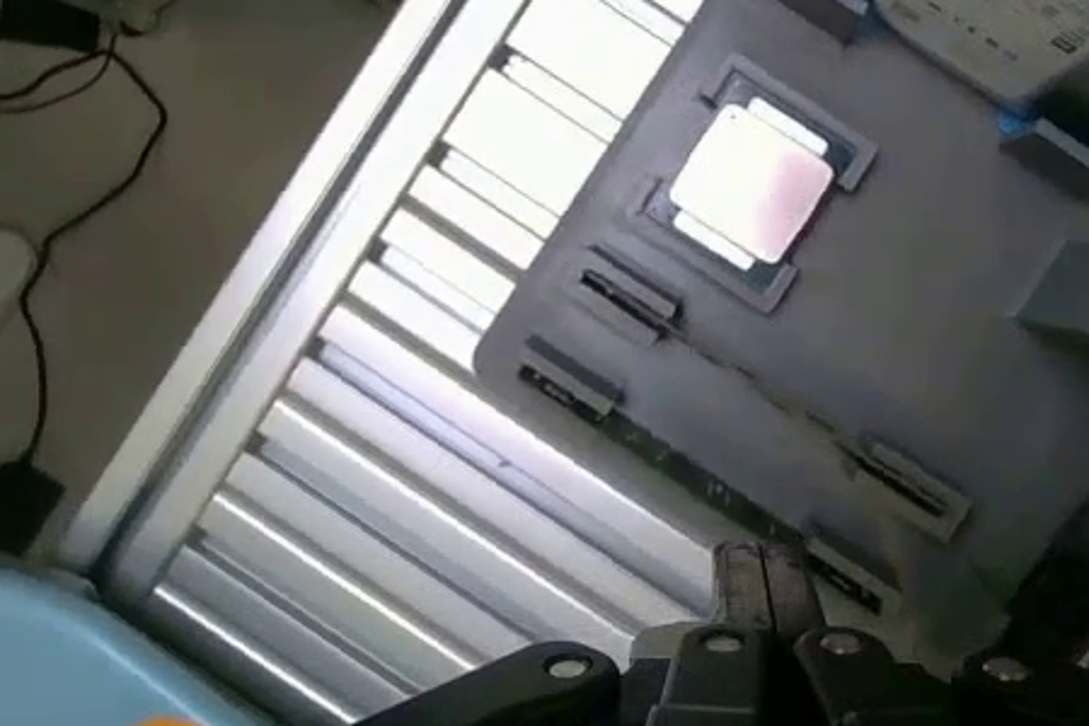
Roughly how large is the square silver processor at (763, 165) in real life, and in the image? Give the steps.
Real size ~ 4.9 cm
Edge pixels: (709, 247), (794, 121)
Size in pixels = sqrt((794 - 709)**2 + (247 - 121)**2) = 152 px
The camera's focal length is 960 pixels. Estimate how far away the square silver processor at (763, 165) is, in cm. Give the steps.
Distance = focal length * real size / size in pixels = 960 * 4.9 / 152 = 30.9 cm
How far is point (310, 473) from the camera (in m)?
0.338
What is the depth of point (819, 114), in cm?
30.4
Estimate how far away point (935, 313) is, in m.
0.315
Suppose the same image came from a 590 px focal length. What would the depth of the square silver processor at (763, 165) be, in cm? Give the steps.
Distance = focal length * real size / size in pixels = 590 * 4.9 / 152 = 19.0 cm
